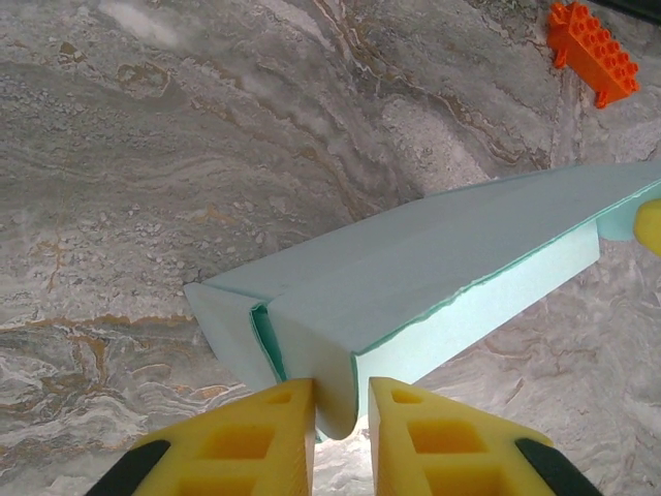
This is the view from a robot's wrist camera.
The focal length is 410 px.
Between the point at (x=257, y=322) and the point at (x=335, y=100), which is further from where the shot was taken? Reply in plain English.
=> In this photo, of the point at (x=335, y=100) and the point at (x=257, y=322), the more distant one is the point at (x=335, y=100).
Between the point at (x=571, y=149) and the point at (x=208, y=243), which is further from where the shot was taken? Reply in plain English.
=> In this photo, of the point at (x=208, y=243) and the point at (x=571, y=149), the more distant one is the point at (x=571, y=149).
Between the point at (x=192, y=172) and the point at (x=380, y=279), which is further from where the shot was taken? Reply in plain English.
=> In this photo, of the point at (x=380, y=279) and the point at (x=192, y=172), the more distant one is the point at (x=192, y=172).
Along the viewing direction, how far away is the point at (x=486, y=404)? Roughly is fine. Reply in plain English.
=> The point at (x=486, y=404) lies at roughly 28 cm from the camera.
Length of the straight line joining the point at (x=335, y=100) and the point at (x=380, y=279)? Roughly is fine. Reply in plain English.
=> As the crow flies, the point at (x=335, y=100) to the point at (x=380, y=279) is 16 cm.
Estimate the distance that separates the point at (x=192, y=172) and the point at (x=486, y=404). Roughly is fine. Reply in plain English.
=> Straight-line distance, the point at (x=192, y=172) to the point at (x=486, y=404): 24 cm.
